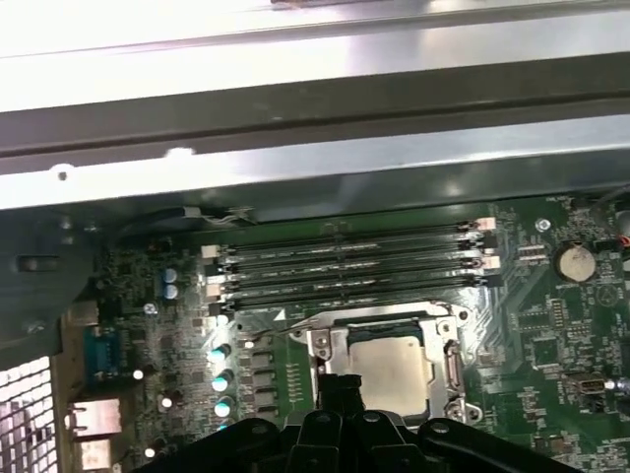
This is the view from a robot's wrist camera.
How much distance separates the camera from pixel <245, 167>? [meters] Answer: Approximately 0.075 meters.
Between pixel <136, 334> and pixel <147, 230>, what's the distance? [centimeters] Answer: Roughly 6.3 centimeters.
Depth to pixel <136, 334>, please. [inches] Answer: Pixel <136, 334> sits about 8.7 inches away.
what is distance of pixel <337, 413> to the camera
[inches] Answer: Roughly 4.8 inches.
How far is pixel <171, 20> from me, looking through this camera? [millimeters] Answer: Approximately 252 millimeters.
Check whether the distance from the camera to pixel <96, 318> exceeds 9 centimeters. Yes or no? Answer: Yes.
